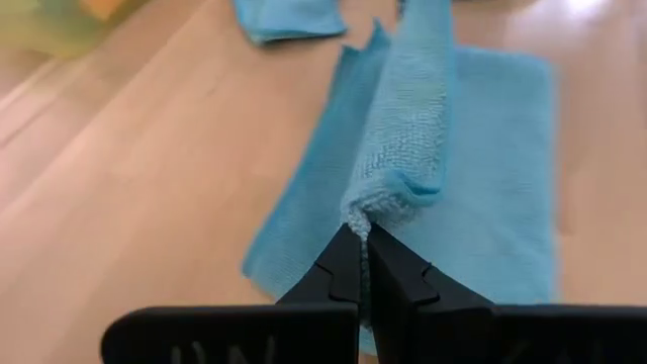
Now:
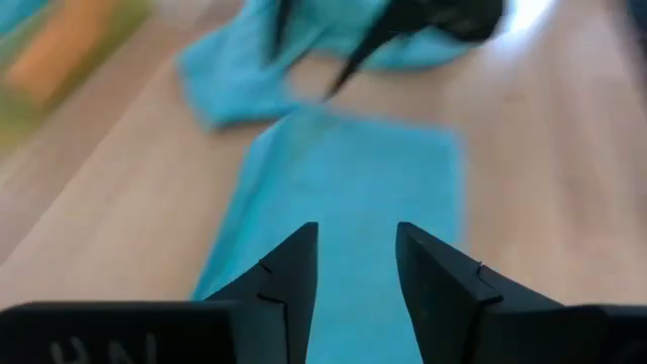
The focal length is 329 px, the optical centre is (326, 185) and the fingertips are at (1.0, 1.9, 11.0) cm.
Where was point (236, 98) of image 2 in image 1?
[284, 16]
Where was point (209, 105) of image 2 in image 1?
[256, 21]
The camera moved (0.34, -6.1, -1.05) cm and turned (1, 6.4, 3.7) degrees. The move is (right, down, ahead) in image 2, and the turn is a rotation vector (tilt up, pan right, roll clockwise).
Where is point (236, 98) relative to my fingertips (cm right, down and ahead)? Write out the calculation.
Match in image 1: (284, 16)
Lens distortion: small
Without the rotation = (284, 16) rotated by (-1, -6.4, -3.7) degrees = (236, 24)
Parallax in y = 24 − 98 = -74 px
Pixels from centre = 24 − 185 = -161 px
Depth = (focal length × move down − pixels from centre × move ahead) / parallax = (329 × (-6.1) − (-161) × (-1.05)) / (-74) = (-2006.9 − 169.05) / (-74) = -2175.95 / (-74) = 29.4 cm
Right of the camera ≈ -8.2 cm
Down from the camera ≈ -7.9 cm
From the fingertips = (right, down, depth) − fingertips = (-8.2, -7.9, 29.4) − (1.0, 1.9, 11.0) = (-9.2, -9.8, 18.4) cm
If I closed now, would that point be between the fingertips? no
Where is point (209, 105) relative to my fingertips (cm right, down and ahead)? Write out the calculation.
Match in image 1: (256, 21)
Lens distortion: small
Without the rotation = (256, 21) rotated by (-1, -6.4, -3.7) degrees = (207, 29)
Parallax in y = 29 − 105 = -76 px
Pixels from centre = 29 − 185 = -156 px
Depth = (focal length × move down − pixels from centre × move ahead) / parallax = (329 × (-6.1) − (-156) × (-1.05)) / (-76) = (-2006.9 − 163.8) / (-76) = -2170.7 / (-76) = 28.6 cm
Right of the camera = (x − centre x) × depth / focal length = (209 − 326) × 28.6 / 329 = -10.2 cm
Down from the camera = (y − centre y) × depth / focal length = (105 − 185) × 28.6 / 329 = -7.0 cm
From the fingertips = (right, down, depth) − fingertips = (-10.2, -7.0, 28.6) − (1.0, 1.9, 11.0) = (-11.2, -8.9, 17.6) cm
If I closed now, would that point be between the fingertips? no
